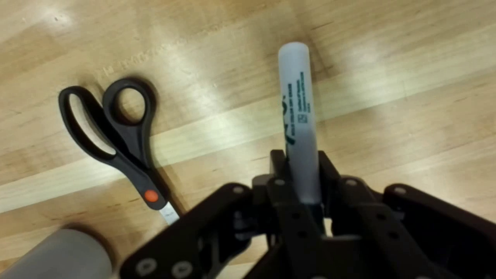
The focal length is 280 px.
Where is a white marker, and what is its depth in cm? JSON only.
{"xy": [298, 104], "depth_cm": 15.5}
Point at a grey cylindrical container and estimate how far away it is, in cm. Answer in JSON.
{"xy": [62, 257], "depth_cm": 23.3}
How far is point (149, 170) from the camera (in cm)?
22.5
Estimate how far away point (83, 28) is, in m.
0.20
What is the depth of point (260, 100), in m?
0.20
